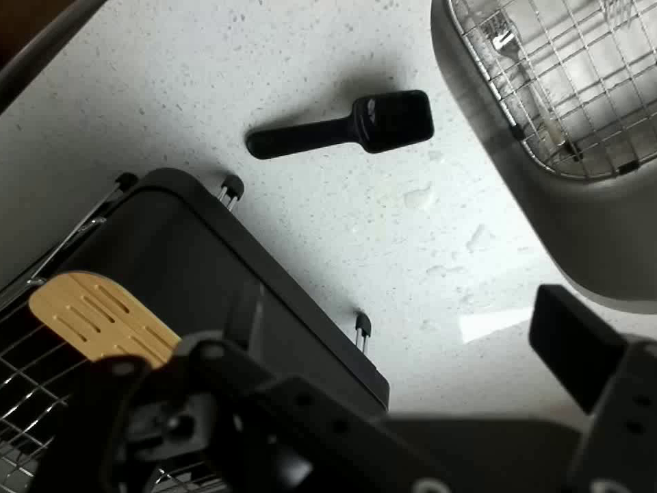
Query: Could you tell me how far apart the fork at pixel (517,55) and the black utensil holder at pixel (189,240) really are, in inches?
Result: 17.6in
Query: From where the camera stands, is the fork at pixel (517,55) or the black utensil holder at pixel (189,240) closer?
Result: the black utensil holder
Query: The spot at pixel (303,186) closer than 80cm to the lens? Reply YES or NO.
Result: YES
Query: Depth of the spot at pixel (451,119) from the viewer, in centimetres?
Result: 38.8cm
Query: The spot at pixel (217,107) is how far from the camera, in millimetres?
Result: 399mm
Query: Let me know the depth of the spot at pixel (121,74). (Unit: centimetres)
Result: 38.9cm
